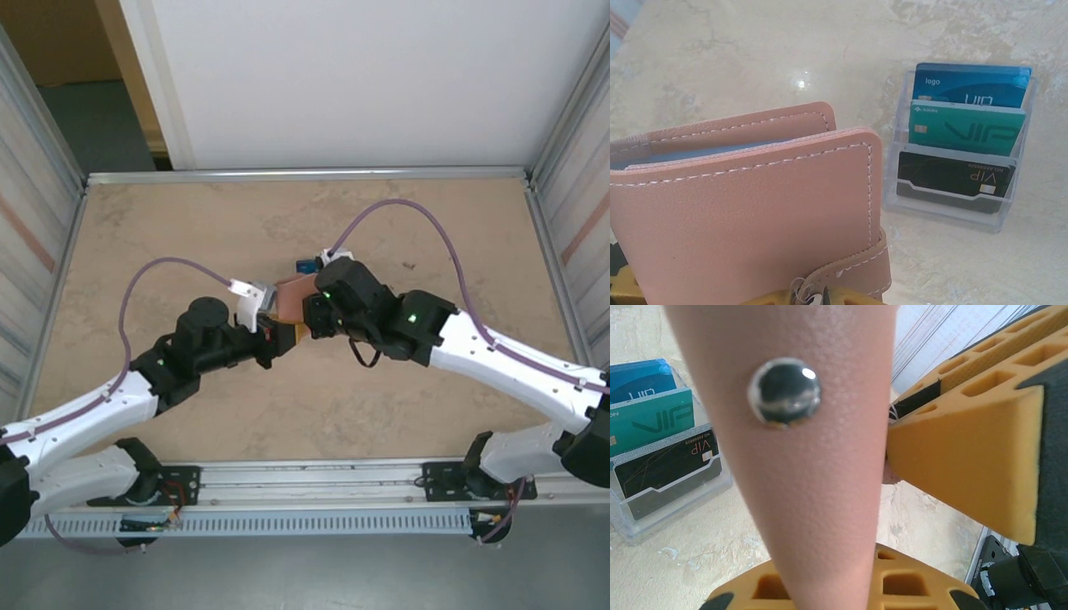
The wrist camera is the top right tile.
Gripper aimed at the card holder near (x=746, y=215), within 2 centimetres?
No.
